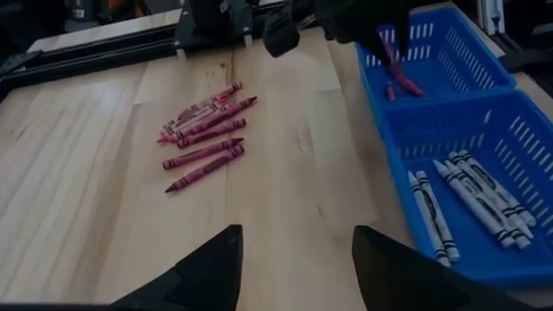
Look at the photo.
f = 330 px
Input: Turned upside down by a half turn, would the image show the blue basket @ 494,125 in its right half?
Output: no
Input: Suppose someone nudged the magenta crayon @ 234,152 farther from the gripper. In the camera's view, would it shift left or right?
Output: left
